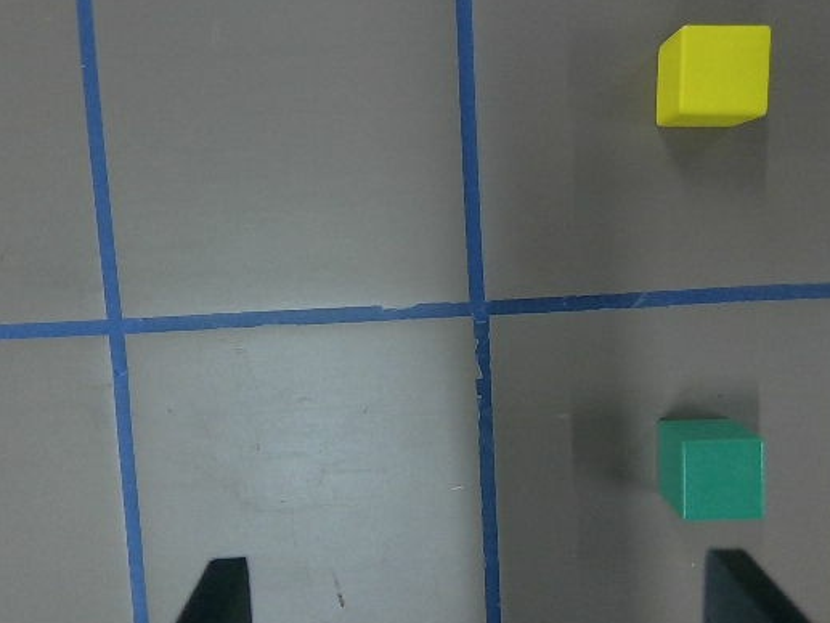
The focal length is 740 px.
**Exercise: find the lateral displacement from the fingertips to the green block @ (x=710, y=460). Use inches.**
6.3 inches right

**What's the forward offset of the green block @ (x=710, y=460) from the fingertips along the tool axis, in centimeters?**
27.3 centimeters

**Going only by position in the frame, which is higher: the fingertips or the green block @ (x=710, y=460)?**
the green block @ (x=710, y=460)

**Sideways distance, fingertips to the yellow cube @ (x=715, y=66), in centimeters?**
15.5 centimeters right

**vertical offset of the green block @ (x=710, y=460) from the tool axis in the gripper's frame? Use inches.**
2.6 inches down

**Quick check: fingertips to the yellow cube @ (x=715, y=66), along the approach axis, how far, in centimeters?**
28.0 centimeters

